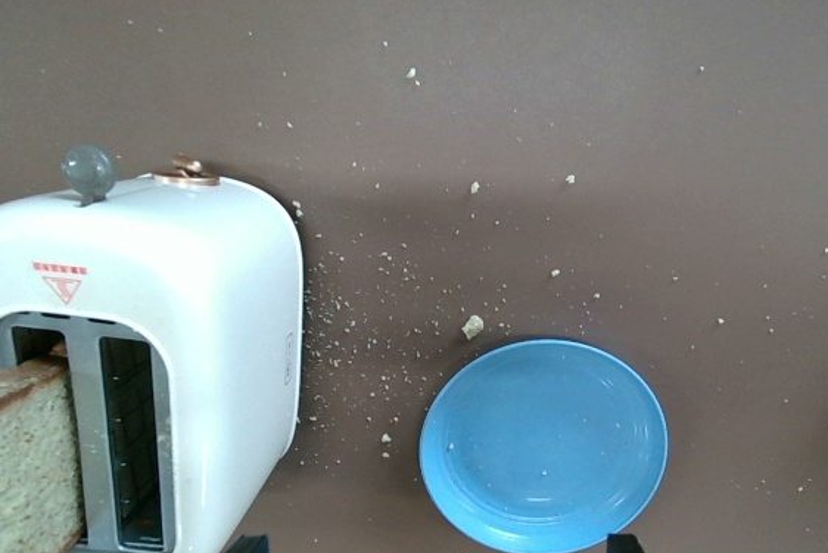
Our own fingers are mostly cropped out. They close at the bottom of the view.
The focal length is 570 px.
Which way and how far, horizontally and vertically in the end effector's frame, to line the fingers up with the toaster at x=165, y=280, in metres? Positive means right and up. (-0.137, 0.076)
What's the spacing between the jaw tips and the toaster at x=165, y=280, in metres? 0.192
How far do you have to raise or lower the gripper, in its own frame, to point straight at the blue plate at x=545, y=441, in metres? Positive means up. -0.056
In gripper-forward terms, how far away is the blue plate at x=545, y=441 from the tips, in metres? 0.306
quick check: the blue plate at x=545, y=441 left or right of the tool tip right
